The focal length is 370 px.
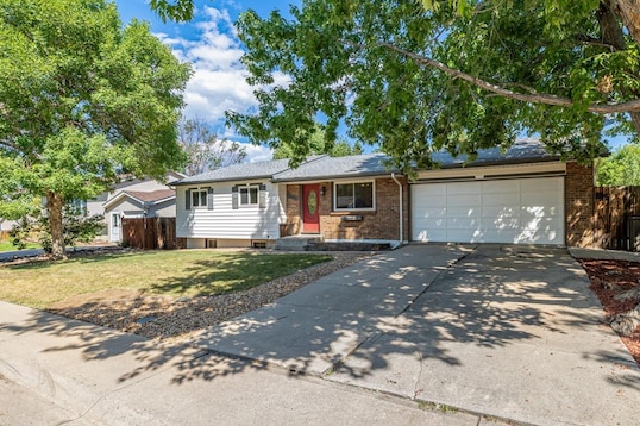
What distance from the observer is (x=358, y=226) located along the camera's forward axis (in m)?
14.3

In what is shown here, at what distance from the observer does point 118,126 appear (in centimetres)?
1370

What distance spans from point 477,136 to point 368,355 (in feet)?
21.5

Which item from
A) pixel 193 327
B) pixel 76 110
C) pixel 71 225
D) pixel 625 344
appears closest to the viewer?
pixel 625 344

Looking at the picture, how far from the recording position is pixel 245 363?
4.04 metres

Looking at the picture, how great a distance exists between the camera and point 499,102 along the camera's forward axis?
6534 mm

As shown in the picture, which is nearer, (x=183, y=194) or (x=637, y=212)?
(x=637, y=212)

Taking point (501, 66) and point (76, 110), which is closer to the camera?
point (501, 66)

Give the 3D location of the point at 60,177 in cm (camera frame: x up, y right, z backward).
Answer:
(98, -739, -1098)

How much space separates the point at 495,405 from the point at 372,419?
3.36 feet

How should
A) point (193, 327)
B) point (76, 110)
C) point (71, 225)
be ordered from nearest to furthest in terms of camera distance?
point (193, 327), point (76, 110), point (71, 225)

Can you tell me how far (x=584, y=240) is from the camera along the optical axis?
10616mm

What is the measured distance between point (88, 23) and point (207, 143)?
86.4 feet

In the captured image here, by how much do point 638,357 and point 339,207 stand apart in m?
11.8

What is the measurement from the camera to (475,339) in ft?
13.9

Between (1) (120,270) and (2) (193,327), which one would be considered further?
(1) (120,270)

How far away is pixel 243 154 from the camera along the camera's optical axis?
39266 mm

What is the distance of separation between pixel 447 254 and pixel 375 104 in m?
5.24

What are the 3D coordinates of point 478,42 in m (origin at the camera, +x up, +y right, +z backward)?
(3.10, 2.90, -6.57)

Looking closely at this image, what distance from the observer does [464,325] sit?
4731 mm

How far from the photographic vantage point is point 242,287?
7.60m

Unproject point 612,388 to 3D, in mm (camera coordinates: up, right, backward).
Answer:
(-1535, 2554, -2983)

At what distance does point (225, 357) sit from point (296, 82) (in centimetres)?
525
